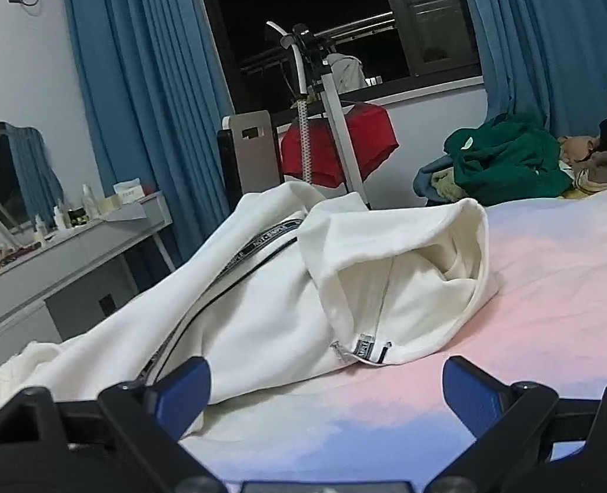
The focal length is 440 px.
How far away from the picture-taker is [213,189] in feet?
6.850

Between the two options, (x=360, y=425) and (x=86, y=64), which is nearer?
(x=360, y=425)

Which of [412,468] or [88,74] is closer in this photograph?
[412,468]

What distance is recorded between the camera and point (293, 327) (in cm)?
44.0

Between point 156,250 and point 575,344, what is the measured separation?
84.07 inches

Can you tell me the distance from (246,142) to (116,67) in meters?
1.346

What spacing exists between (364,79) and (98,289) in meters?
1.715

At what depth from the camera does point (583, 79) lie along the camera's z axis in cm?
141.0

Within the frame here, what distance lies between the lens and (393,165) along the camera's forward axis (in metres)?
1.834

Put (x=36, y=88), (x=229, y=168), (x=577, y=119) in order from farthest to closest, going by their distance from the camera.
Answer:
(x=36, y=88)
(x=577, y=119)
(x=229, y=168)

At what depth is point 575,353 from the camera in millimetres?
328

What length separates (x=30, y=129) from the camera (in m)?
1.785

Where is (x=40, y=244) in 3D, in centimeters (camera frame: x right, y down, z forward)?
(-101.8, -1.9, 146.6)

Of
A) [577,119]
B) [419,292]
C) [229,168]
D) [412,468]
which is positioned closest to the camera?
[412,468]

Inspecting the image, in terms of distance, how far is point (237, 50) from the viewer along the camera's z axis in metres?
2.145

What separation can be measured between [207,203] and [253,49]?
85.2cm

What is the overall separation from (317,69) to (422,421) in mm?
1128

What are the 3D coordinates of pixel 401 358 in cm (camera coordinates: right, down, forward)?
(9.8, 11.2, 42.0)

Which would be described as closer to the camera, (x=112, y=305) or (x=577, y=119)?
(x=577, y=119)

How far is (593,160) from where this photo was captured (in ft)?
3.996

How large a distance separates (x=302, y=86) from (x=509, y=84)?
0.839 m

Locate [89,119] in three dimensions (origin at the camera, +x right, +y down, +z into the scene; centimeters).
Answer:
(-121.2, -72.1, 218.0)

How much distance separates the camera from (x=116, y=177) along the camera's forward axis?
7.311ft
